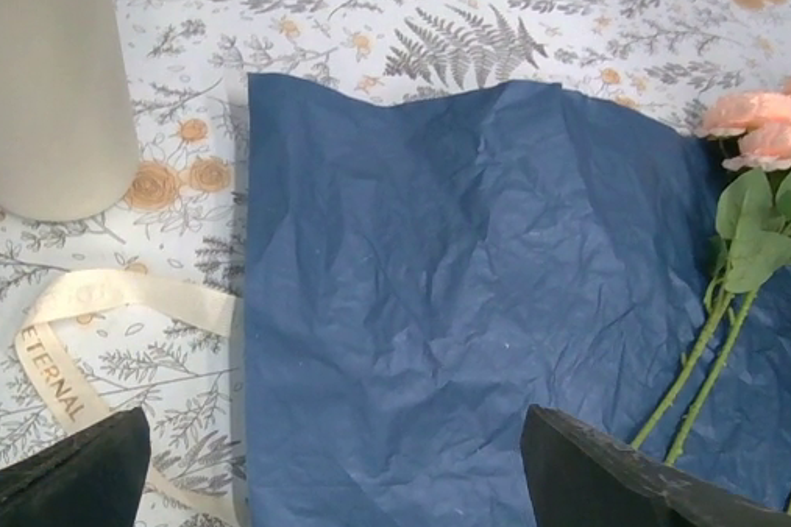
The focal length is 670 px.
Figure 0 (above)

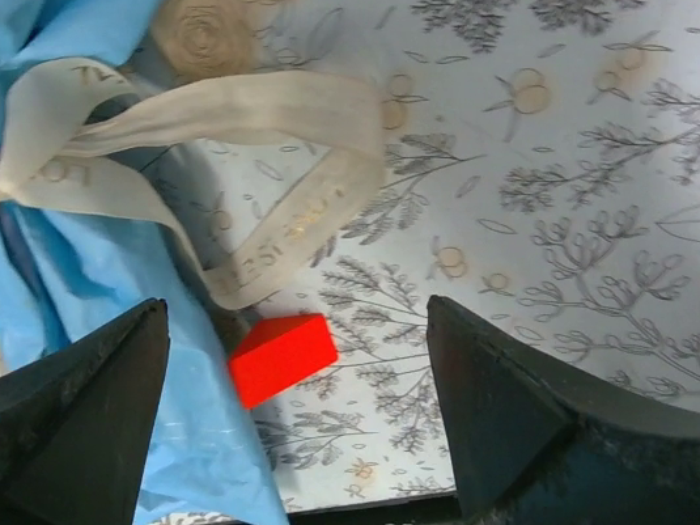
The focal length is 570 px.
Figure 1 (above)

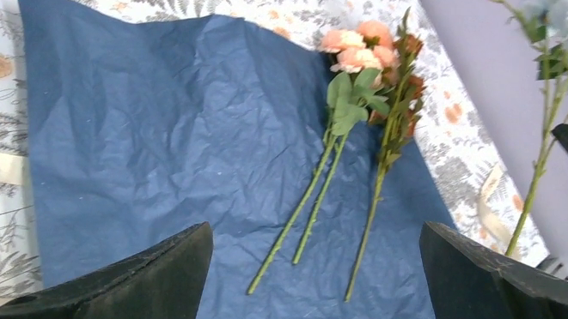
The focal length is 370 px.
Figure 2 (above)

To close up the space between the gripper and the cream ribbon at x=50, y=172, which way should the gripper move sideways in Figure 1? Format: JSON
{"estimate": "left"}
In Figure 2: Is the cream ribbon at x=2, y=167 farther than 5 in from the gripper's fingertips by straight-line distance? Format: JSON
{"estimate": true}
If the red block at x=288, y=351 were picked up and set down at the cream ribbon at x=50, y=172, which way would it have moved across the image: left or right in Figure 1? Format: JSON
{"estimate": "left"}
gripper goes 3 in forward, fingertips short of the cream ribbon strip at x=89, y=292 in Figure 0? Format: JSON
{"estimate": true}
